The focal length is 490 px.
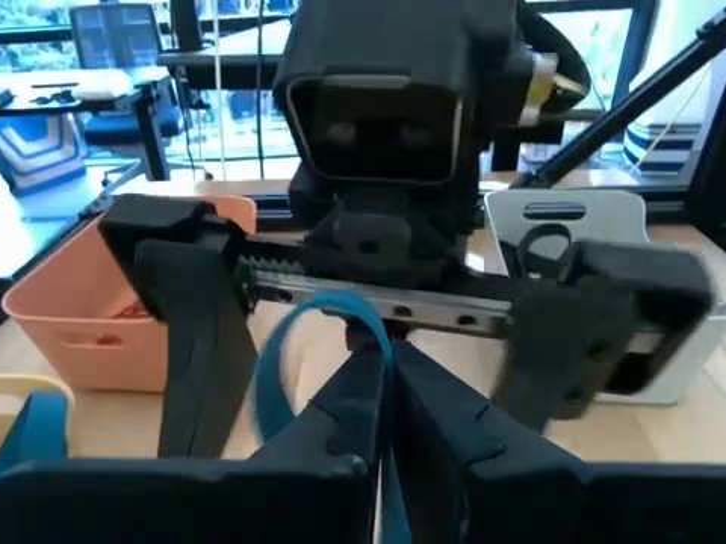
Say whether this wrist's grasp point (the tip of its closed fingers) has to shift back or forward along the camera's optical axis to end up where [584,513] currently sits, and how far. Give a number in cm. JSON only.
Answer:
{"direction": "back", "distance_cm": 7.3}

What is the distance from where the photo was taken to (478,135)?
0.136m

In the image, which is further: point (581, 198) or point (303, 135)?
point (581, 198)

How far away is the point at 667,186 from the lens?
599mm

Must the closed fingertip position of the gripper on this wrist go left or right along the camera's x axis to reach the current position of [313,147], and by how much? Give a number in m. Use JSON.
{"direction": "left", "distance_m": 0.020}

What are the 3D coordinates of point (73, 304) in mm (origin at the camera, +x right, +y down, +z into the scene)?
(-245, 27, 401)

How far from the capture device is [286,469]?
0.034 metres

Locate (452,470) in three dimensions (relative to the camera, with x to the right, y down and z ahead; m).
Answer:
(0.012, 0.026, 0.064)

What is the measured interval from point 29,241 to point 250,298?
303.1 cm

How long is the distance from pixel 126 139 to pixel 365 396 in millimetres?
2888

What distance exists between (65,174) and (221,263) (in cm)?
367.1

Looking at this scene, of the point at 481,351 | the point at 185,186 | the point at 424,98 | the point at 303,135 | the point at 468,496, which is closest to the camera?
the point at 468,496

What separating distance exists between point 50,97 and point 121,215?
1987 millimetres

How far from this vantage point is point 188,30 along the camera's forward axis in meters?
0.910

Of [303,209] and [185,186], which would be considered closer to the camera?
[303,209]

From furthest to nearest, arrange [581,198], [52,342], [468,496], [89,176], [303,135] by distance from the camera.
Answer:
1. [89,176]
2. [581,198]
3. [52,342]
4. [303,135]
5. [468,496]

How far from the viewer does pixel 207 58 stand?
34.06 inches

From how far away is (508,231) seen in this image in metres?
0.469

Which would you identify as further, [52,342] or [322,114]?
[52,342]

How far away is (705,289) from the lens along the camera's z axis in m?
0.126

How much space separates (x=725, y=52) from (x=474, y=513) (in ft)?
2.010

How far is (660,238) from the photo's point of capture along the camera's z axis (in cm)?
54.9

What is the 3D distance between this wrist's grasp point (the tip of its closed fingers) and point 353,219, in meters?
0.055

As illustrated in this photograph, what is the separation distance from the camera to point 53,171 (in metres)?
3.128

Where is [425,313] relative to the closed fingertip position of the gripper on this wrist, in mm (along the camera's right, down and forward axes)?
(14, -7, 46)

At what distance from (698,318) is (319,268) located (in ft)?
0.350

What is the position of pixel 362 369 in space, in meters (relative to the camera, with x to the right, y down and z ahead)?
(0.000, 0.017, 0.087)
